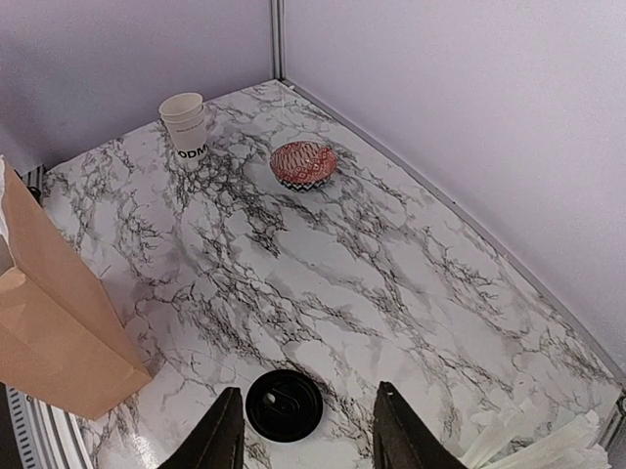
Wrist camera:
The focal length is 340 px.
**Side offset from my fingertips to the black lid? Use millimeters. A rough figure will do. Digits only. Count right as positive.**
-25

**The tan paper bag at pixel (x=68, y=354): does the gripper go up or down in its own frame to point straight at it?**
down

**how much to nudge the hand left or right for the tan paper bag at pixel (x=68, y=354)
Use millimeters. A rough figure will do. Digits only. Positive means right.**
-226

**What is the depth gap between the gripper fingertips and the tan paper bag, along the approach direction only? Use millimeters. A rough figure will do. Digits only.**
117

